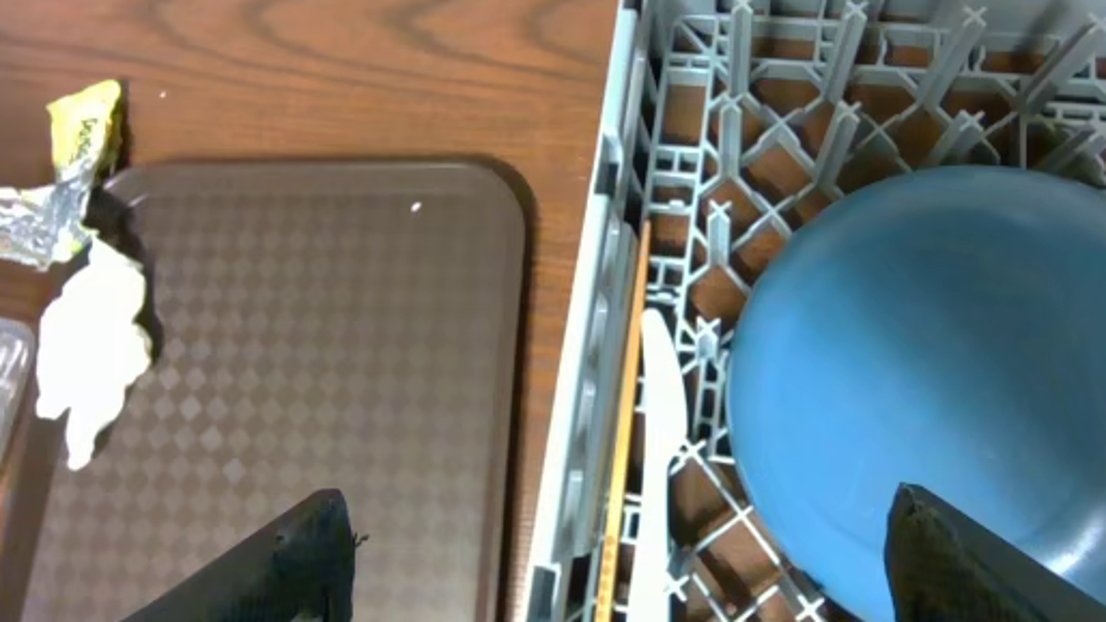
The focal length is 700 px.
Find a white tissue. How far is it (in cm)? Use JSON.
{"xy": [93, 341], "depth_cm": 41.8}
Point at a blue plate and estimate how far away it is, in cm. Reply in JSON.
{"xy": [997, 356], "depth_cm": 23.8}
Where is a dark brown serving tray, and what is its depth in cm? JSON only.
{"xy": [336, 270], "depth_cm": 42.5}
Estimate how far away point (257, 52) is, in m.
0.47
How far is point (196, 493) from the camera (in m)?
0.40
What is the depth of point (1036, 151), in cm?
38.2
